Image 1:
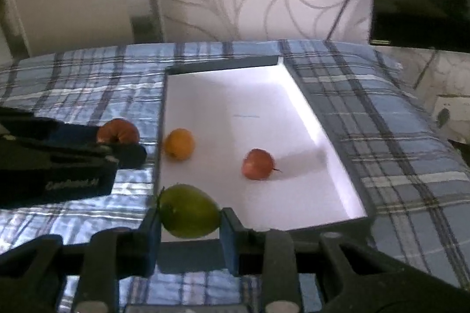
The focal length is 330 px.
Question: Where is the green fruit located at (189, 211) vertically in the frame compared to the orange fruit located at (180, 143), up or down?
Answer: down

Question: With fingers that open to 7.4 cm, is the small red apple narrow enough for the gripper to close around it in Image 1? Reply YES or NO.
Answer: YES

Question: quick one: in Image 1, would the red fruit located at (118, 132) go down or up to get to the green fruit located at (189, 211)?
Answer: down

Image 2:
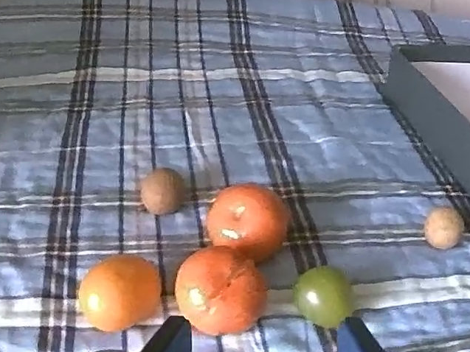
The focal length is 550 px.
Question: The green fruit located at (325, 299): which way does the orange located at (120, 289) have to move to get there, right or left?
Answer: right

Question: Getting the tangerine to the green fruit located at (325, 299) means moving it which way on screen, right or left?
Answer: right

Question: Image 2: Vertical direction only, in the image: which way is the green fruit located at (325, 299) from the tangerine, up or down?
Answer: down

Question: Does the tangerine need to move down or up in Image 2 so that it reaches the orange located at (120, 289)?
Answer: down

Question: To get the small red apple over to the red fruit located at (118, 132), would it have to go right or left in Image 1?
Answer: left

